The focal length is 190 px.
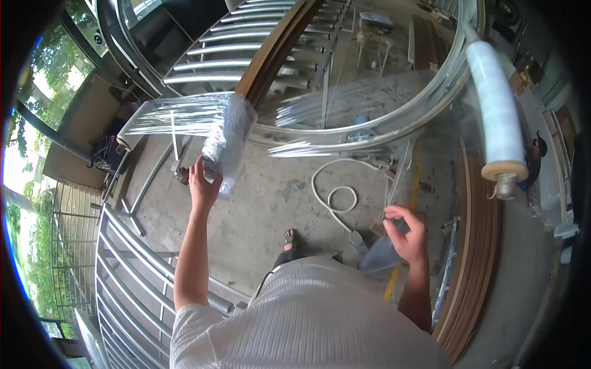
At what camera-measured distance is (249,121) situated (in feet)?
1.891

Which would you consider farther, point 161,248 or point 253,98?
point 161,248

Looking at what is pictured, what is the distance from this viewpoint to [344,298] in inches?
10.26

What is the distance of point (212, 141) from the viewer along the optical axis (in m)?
0.504

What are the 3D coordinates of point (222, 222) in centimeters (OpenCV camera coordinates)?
(-64.5, 35.8, 153.2)

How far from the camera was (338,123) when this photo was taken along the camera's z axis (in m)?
1.689

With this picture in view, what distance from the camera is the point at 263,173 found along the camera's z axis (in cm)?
161.0

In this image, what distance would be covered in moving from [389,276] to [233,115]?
1560 mm

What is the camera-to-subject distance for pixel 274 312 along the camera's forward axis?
8.72 inches

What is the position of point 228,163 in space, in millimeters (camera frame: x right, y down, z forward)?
(-198, -51, 526)

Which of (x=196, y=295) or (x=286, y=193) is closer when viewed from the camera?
(x=196, y=295)

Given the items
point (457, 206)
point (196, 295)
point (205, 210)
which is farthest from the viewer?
point (457, 206)

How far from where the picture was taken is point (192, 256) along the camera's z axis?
0.357 m

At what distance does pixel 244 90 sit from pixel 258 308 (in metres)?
0.583

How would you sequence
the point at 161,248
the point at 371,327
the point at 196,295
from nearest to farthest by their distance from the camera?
the point at 371,327 < the point at 196,295 < the point at 161,248

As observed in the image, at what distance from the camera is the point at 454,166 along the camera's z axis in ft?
4.576

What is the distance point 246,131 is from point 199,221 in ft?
1.018

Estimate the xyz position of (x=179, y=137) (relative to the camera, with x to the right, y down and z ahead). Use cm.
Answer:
(-108.3, -40.4, 148.4)

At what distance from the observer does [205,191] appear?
1.473 feet

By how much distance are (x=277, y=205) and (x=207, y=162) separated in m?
1.068

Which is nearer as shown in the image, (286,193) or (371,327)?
(371,327)

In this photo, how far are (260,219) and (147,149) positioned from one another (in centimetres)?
183.9

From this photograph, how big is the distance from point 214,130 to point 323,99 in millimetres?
804
